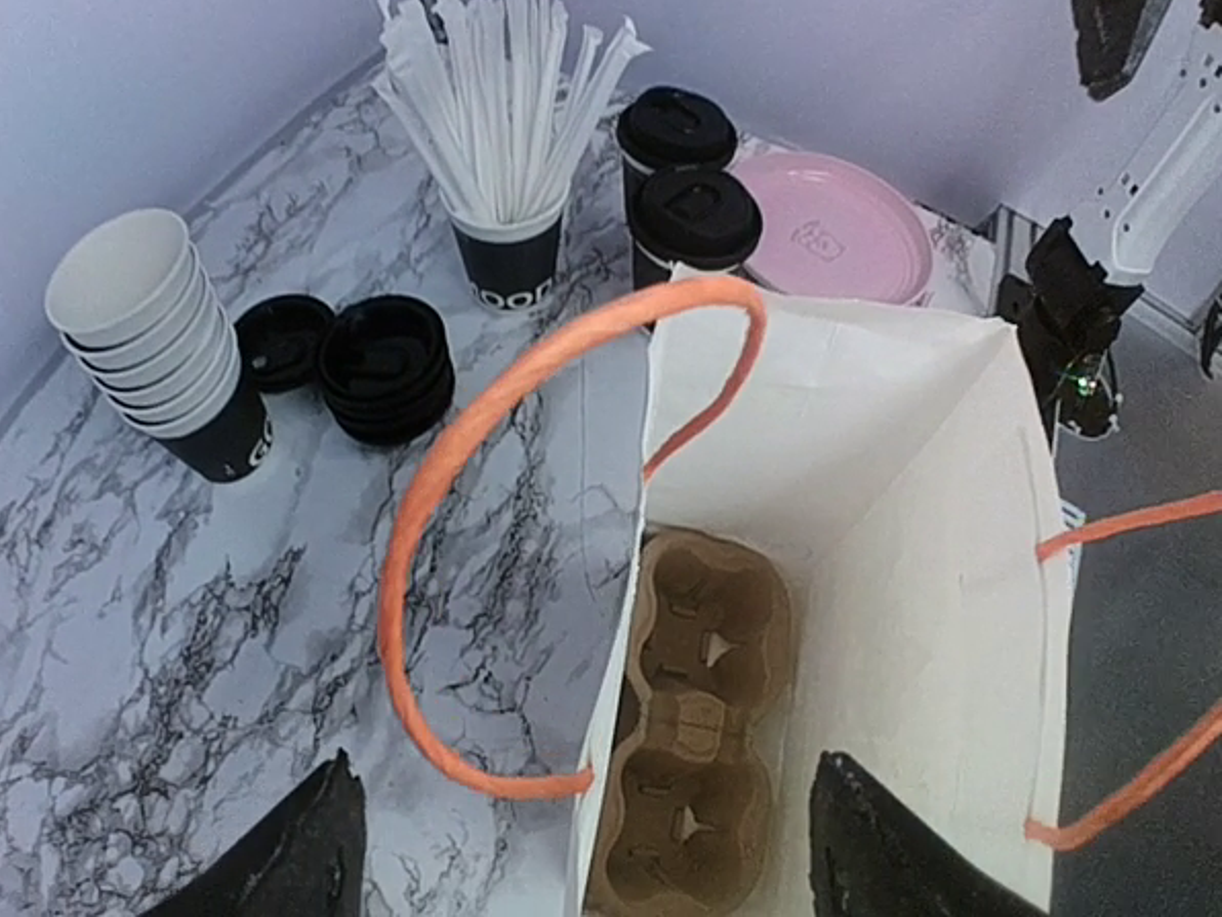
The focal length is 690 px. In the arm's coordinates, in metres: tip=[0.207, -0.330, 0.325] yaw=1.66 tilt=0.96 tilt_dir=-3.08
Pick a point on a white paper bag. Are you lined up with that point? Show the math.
White paper bag: at (878, 460)
Where the gripper would land if lowered straight down: (566, 806)
Gap right in the picture ~ 0.123 m
Gap up in the picture ~ 0.122 m
Picture right, in the arm's axes = (cos(yaw), sin(yaw)) = (cos(1.66), sin(1.66)) = (-0.089, 0.996)
Picture up, in the arm's axes = (-sin(yaw), cos(yaw)) = (-0.996, -0.089)
Move = gap right * picture right + gap up * picture up = 0.123 * (-0.089, 0.996) + 0.122 * (-0.996, -0.089) = (-0.132, 0.112) m
Target = tip + move = (0.207, -0.330) + (-0.132, 0.112) = (0.075, -0.218) m
Length of the move = sqrt((-0.132)**2 + 0.112**2) = 0.173 m
Lined up (within 0.02 m)? 0.173 >= 0.02, so no
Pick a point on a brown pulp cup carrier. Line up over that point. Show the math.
Brown pulp cup carrier: at (685, 803)
Where the gripper would land if lowered straight down: (566, 806)
Gap right in the picture ~ 0.065 m
Gap up in the picture ~ 0.000 m
Picture right, in the arm's axes = (cos(yaw), sin(yaw)) = (cos(1.66), sin(1.66)) = (-0.089, 0.996)
Picture up, in the arm's axes = (-sin(yaw), cos(yaw)) = (-0.996, -0.089)
Move = gap right * picture right + gap up * picture up = 0.065 * (-0.089, 0.996) + 0.000 * (-0.996, -0.089) = (-0.006, 0.065) m
Target = tip + move = (0.207, -0.330) + (-0.006, 0.065) = (0.201, -0.265) m
Length of the move = sqrt((-0.006)**2 + 0.065**2) = 0.065 m
Lined up to begin with (within 0.02 m)? 0.065 >= 0.02, so no
